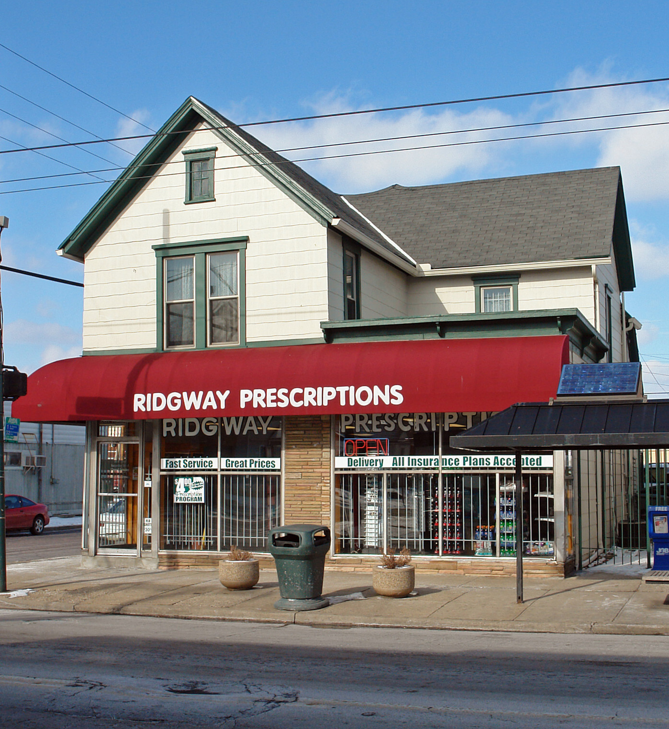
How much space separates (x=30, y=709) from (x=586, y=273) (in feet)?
56.3

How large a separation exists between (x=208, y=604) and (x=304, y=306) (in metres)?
6.60

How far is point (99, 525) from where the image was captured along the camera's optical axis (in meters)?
19.9

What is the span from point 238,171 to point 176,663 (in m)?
11.8

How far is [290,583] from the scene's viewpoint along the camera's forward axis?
1405 cm

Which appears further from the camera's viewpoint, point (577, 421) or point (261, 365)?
point (261, 365)

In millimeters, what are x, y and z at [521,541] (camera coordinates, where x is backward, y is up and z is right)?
(-14140, -2598, 2751)

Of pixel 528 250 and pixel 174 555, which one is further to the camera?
pixel 528 250

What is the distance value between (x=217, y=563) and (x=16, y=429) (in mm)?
19521

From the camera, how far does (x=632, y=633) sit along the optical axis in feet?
39.4

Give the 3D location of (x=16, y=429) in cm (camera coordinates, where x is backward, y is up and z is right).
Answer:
(-3592, -245, -1204)

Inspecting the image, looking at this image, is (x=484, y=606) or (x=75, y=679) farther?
(x=484, y=606)

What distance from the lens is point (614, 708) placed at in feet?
25.8

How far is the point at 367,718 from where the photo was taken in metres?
7.67

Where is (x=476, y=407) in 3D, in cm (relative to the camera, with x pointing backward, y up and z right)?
(-1601, -71, 237)

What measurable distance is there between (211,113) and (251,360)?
5444mm

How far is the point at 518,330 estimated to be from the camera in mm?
17614

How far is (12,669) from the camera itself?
31.9ft

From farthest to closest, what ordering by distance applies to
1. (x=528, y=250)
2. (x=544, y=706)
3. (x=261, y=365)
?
(x=528, y=250) → (x=261, y=365) → (x=544, y=706)

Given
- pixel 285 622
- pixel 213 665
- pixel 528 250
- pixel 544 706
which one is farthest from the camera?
pixel 528 250

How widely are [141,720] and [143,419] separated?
11.5 metres

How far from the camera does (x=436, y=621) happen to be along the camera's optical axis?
12810 mm

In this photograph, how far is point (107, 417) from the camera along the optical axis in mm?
18590
